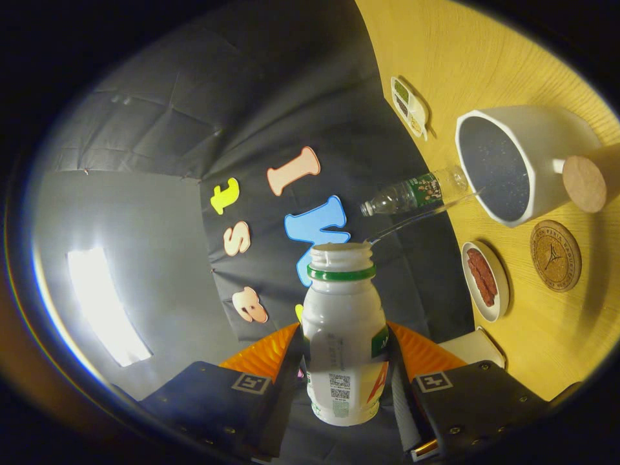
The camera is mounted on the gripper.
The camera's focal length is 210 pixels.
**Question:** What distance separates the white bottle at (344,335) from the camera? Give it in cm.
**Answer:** I'd say 9.4 centimetres.

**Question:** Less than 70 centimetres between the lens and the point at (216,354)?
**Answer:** No.

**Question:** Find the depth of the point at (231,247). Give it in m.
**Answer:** I'd say 1.111 metres.

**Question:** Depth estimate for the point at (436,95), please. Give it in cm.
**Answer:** It's about 27.0 centimetres away.

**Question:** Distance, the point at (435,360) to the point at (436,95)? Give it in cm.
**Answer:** Estimated: 46.6 centimetres.

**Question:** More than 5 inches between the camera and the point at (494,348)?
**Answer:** Yes.

